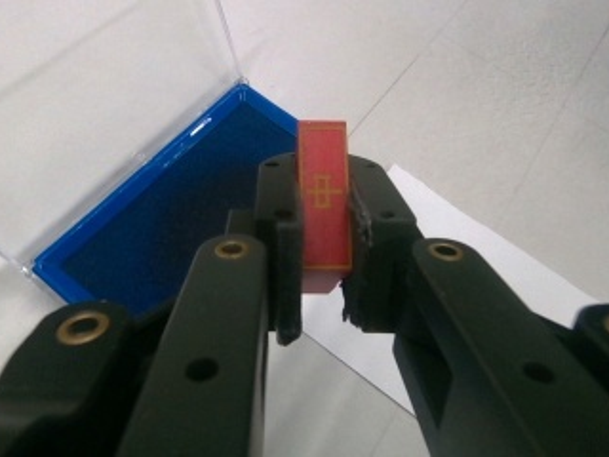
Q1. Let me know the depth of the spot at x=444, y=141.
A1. 23.8 centimetres

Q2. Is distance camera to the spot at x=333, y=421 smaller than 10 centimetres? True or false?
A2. false

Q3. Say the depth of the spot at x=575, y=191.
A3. 23.7 centimetres

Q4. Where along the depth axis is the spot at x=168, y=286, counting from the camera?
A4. 16.6 centimetres

